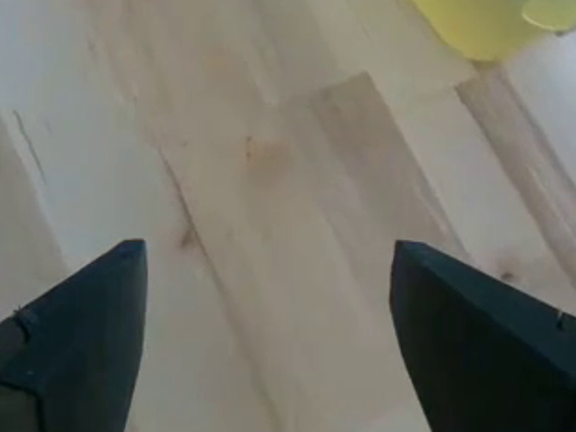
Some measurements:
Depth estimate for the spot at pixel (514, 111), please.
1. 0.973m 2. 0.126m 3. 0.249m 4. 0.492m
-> 3.
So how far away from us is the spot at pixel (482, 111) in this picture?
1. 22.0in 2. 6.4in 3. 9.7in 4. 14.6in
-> 3.
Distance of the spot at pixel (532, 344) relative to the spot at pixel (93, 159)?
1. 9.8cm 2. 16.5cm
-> 2.
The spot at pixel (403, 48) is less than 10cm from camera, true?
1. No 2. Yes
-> 1.
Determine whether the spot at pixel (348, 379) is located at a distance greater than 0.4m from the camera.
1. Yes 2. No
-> 2.
